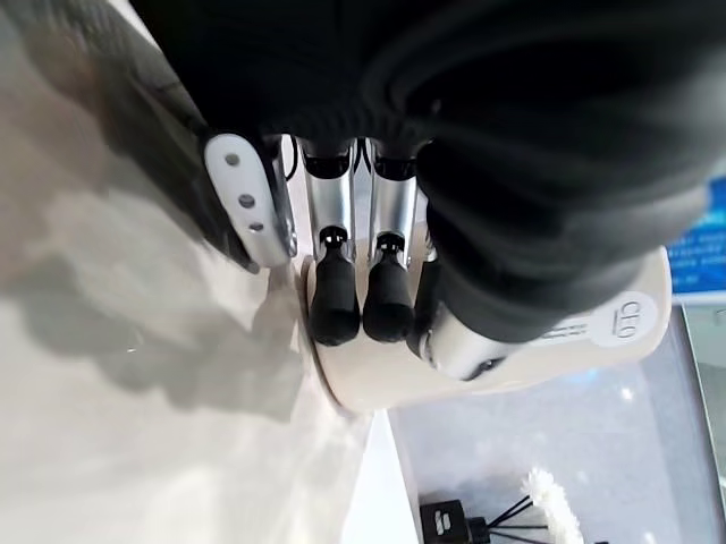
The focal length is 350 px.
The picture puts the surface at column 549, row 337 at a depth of 14.8 centimetres.
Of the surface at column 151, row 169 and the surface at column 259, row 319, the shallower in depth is the surface at column 151, row 169.
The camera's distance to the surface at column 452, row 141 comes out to 6.1 centimetres.
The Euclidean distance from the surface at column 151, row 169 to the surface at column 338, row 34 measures 6.2 centimetres.
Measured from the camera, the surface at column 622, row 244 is 5.8 centimetres away.
